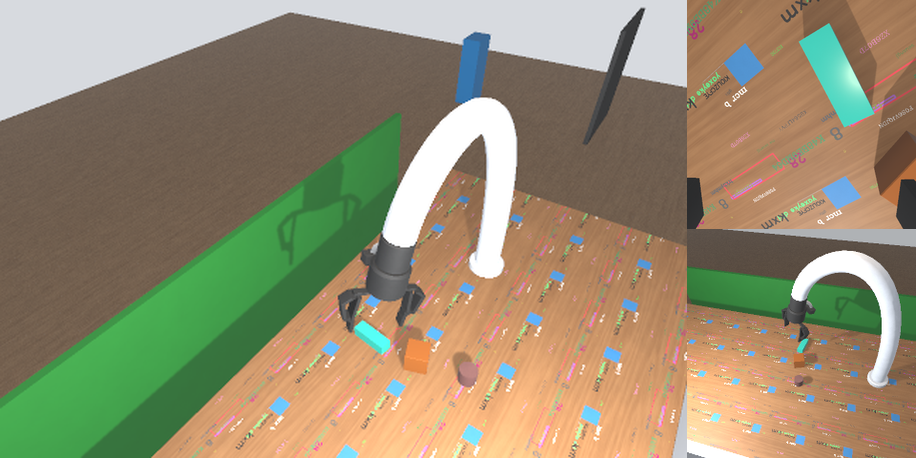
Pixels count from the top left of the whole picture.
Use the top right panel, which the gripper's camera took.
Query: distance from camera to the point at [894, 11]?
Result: about 19.7 cm
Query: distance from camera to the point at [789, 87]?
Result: about 23.3 cm
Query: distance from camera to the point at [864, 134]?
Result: about 23.1 cm
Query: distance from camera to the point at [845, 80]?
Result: about 19.6 cm
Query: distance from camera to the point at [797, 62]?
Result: about 22.4 cm
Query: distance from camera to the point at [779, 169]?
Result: about 26.2 cm
